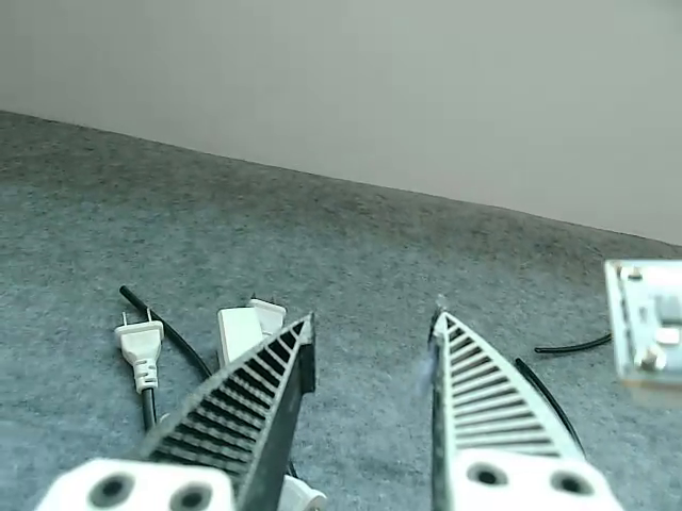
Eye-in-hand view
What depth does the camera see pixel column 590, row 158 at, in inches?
17 inches
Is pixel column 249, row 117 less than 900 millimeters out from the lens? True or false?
True
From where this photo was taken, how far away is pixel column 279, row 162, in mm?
457 millimeters
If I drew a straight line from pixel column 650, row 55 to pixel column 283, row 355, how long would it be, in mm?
416 millimeters
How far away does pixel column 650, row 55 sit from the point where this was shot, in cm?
38 centimeters
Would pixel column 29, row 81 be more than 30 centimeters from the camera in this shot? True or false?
True
